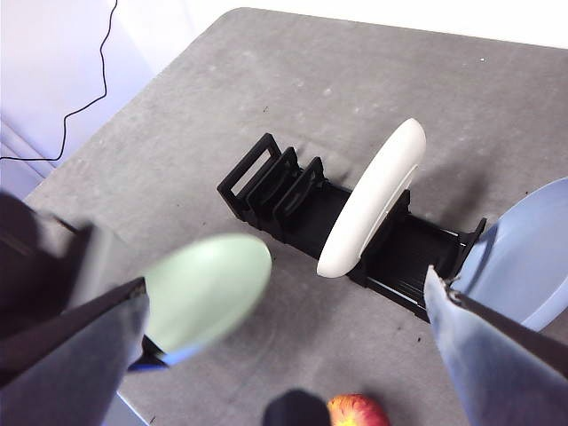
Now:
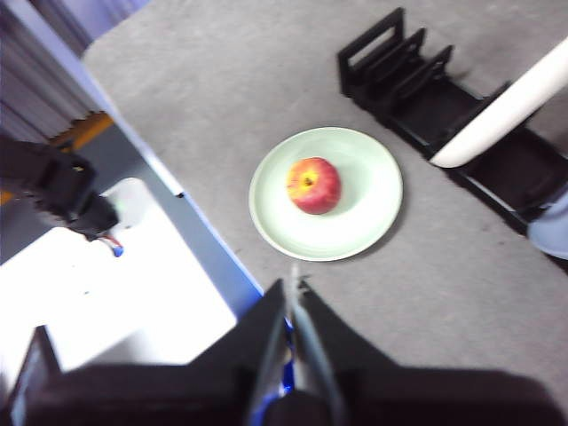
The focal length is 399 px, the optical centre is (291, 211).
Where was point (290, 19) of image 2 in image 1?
[182, 160]
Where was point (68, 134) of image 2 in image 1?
hidden
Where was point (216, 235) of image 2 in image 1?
[128, 407]
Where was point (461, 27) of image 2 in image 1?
[334, 134]
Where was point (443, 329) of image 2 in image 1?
out of view
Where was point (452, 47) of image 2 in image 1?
[319, 158]
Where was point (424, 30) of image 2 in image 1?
[293, 148]
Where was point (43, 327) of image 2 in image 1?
out of view
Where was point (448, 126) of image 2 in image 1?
hidden
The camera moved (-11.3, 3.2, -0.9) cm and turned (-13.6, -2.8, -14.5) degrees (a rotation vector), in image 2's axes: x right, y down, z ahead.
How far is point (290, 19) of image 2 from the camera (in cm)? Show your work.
In image 1: (182, 160)
Lens distortion: small
Without the rotation = (182, 160) rotated by (13.6, 2.8, 14.5) degrees = (225, 35)
Parallax in x = 225 - 290 = -65 px
Pixels from centre = 225 - 291 = -66 px
Depth = (focal length * move right - pixels from centre * move ahead) / parallax = (399 * (-11.3) - (-66) * (-0.9)) / (-65) = (-4508.7 - 59.4) / (-65) = -4568.1 / (-65) = 70.3 cm
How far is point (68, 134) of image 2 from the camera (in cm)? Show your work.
In image 1: hidden, so can't triangulate
Estimated depth ~ 173.8 cm
